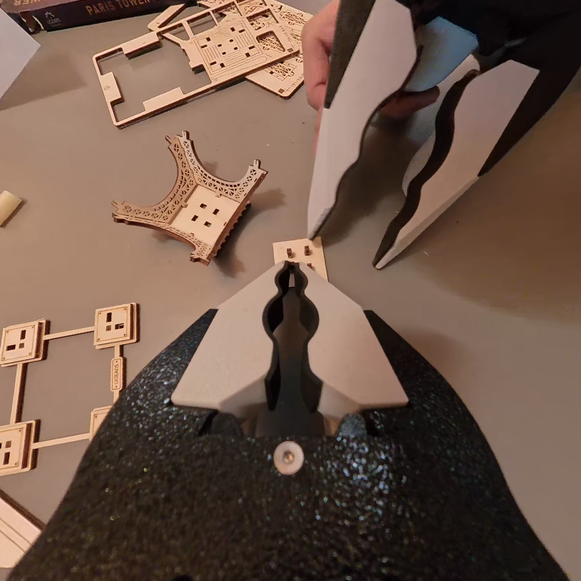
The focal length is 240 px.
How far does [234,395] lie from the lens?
6.5cm

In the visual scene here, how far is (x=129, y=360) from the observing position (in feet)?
0.49

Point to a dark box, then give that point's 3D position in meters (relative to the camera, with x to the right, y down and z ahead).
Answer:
(78, 12), at (-0.200, -0.262, 0.230)

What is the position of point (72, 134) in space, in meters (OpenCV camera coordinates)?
(-0.180, -0.128, 0.201)

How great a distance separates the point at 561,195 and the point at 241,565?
24.6 centimetres

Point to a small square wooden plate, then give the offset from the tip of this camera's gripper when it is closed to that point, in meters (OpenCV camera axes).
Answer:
[282,251], offset (-0.005, -0.011, 0.008)

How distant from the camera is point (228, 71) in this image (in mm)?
203

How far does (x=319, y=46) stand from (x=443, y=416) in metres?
0.19

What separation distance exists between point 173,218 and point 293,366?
0.421ft

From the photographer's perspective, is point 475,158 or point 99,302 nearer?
point 475,158

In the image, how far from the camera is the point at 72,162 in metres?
0.19

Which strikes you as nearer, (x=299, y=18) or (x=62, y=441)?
(x=62, y=441)

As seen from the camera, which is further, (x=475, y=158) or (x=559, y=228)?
(x=559, y=228)

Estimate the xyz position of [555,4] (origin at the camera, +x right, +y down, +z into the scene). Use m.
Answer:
(0.096, -0.103, 0.088)

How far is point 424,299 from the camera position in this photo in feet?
0.49

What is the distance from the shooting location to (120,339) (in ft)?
0.48

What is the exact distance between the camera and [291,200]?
172 mm

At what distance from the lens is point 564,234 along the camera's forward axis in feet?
0.50

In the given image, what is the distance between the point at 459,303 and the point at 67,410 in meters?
0.24
